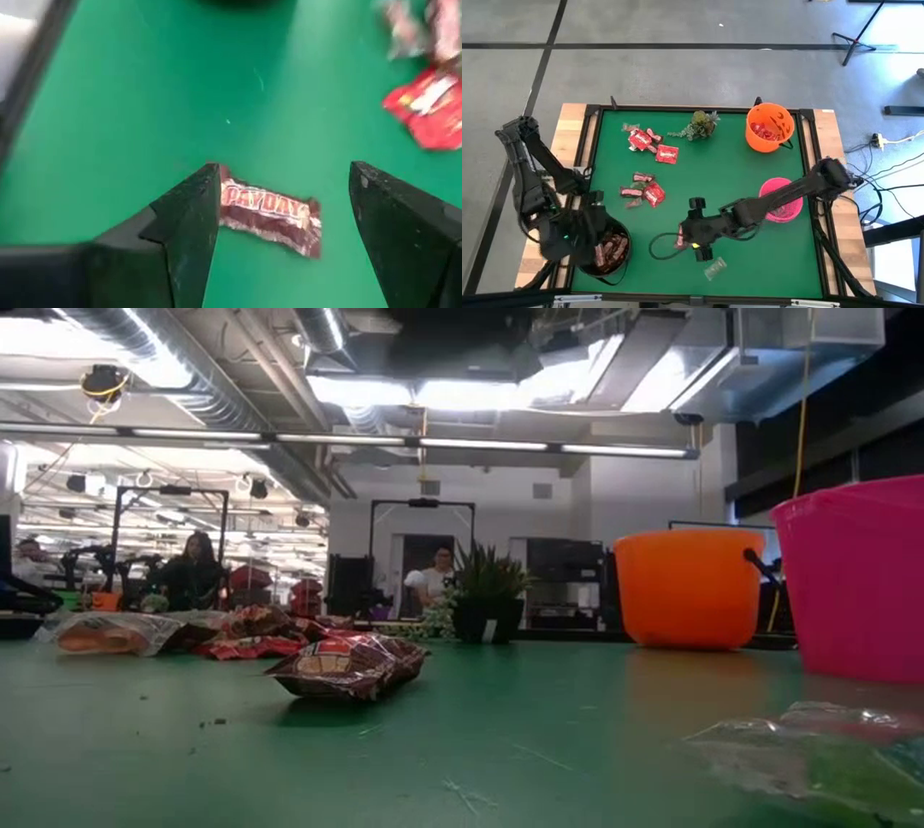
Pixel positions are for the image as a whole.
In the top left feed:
In this image, is the brown bar seen at column 268, row 217 less than 60 mm from the tips of the fingers?
Options: Yes | No
No
